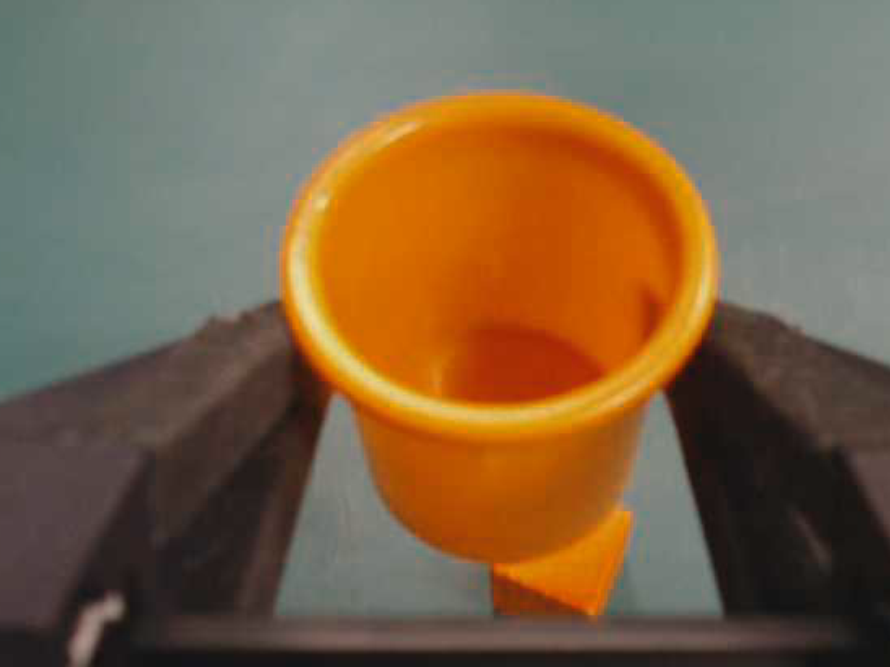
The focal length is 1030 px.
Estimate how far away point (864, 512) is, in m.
0.089
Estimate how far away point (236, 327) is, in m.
0.137
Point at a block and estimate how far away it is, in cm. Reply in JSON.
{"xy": [569, 570], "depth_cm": 20.3}
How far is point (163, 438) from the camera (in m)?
0.100
